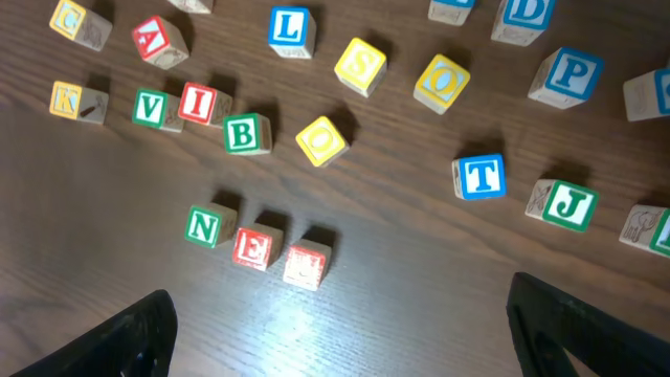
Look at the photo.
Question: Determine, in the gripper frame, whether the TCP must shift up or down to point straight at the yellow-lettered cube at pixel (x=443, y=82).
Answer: up

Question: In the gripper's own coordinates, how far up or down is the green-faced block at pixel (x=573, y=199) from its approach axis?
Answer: down: 1.3 inches

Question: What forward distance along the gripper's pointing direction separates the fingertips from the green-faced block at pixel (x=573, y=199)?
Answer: ~5.5 inches

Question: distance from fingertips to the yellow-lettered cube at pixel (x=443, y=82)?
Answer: ~8.0 inches

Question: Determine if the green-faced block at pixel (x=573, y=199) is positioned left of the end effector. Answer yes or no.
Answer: no

